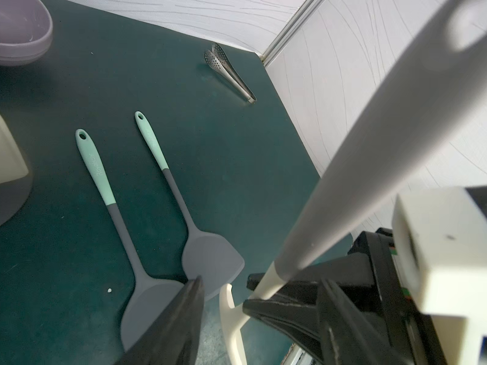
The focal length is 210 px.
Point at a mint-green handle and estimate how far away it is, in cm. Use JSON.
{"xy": [86, 146], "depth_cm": 29.3}
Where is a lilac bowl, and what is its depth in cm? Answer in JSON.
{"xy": [27, 22], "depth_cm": 27.4}
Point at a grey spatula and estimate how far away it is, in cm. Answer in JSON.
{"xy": [212, 259], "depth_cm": 33.5}
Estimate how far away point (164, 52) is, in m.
0.464
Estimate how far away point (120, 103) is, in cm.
35.5
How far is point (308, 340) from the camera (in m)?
0.124
